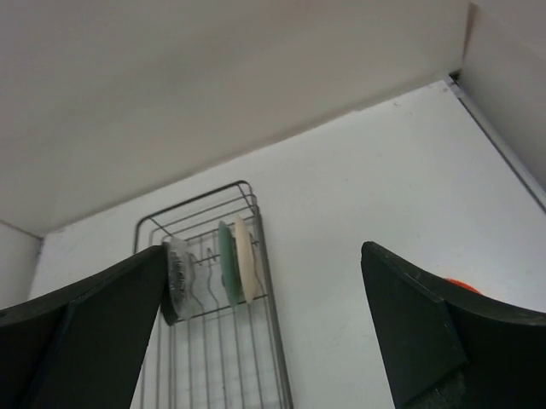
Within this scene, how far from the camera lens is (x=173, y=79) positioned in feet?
2.08

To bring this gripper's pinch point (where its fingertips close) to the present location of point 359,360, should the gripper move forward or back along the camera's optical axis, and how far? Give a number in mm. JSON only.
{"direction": "forward", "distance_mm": 353}

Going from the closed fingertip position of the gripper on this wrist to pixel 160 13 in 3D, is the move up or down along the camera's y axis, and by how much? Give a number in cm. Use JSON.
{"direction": "up", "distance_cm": 33.1}

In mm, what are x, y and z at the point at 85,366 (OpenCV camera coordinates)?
(-49, 41, 86)

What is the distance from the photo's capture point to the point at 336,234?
62.1 cm

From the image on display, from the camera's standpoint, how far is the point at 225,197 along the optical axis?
765 millimetres

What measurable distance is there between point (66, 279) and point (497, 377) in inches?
37.21

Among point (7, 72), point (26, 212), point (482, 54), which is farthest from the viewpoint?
point (26, 212)

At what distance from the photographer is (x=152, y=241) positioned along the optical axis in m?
0.78

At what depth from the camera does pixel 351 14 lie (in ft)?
1.93

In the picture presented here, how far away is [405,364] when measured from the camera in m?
0.10

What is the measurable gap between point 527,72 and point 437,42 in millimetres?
189

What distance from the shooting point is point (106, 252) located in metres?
0.81

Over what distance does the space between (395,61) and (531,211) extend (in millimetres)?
376

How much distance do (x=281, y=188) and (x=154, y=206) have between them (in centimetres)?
33.4

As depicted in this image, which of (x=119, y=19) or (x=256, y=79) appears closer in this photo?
(x=119, y=19)

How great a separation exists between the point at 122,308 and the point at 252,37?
1.933ft

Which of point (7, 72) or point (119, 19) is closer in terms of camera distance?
point (119, 19)

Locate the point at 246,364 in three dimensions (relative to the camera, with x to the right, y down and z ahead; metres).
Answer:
(-0.046, 0.263, 0.559)

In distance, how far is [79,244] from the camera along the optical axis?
34.06 inches

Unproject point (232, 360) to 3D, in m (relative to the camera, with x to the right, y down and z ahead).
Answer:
(-0.072, 0.262, 0.570)

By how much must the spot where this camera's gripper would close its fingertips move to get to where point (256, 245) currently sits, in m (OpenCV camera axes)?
(-0.031, 0.058, 0.520)

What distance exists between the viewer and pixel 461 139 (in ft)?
2.06

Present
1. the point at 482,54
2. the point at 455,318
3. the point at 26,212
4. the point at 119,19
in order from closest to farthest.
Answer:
the point at 455,318 < the point at 119,19 < the point at 482,54 < the point at 26,212

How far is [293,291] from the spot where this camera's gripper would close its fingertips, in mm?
466

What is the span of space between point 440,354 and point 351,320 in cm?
48.8
